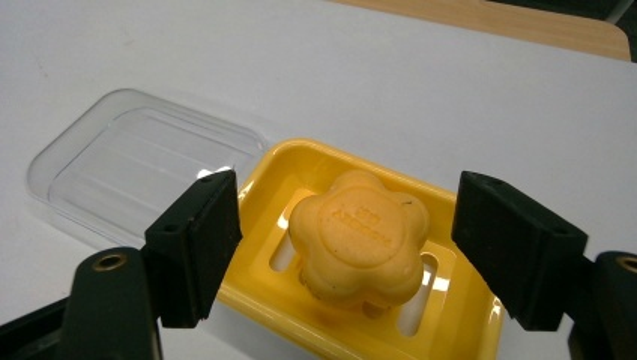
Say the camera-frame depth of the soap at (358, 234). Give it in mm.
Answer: 138 millimetres.
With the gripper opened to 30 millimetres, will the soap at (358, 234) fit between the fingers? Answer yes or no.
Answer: No.
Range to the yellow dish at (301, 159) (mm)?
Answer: 183 millimetres.
